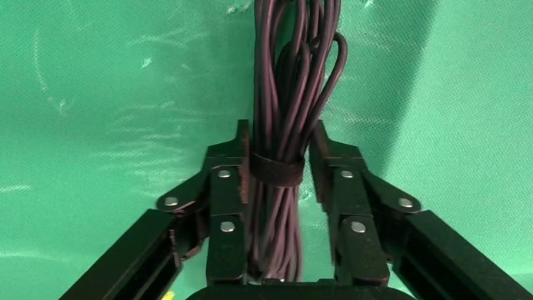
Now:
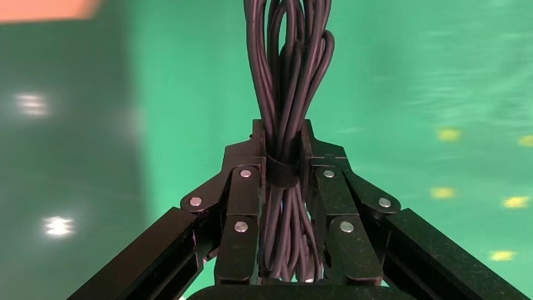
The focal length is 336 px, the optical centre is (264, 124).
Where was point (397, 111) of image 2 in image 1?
[106, 158]
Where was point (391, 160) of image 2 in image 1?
[101, 235]
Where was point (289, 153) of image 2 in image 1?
moved
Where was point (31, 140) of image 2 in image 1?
out of view
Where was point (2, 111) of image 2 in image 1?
out of view
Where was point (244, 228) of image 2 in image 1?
on the gripper
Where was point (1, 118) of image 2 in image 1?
out of view
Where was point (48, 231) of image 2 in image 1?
out of view
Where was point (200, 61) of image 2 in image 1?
out of view
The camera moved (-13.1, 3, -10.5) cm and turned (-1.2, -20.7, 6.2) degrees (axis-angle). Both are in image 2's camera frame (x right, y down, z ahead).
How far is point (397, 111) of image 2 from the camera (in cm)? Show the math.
In image 1: (106, 158)
Lens distortion: small
With the camera's turn undone = (106, 158) rotated by (1.2, 20.7, -6.2) degrees = (241, 157)
Disparity in x = 241 - 397 = -156 px
Pixels from centre = 241 - 264 = -23 px
Depth = (focal length * move right - pixels from centre * move ahead) / disparity = (336 * (-13.1) - (-23) * (-10.5)) / (-156) = (-4401.6 - 241.5) / (-156) = -4643.1 / (-156) = 29.8 cm
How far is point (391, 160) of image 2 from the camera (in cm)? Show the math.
In image 1: (101, 235)
Lens distortion: small
With the camera's turn undone = (101, 235) rotated by (1.2, 20.7, -6.2) degrees = (245, 227)
Disparity in x = 245 - 391 = -146 px
Pixels from centre = 245 - 264 = -19 px
Depth = (focal length * move right - pixels from centre * move ahead) / disparity = (336 * (-13.1) - (-19) * (-10.5)) / (-146) = (-4401.6 - 199.5) / (-146) = -4601.1 / (-146) = 31.5 cm
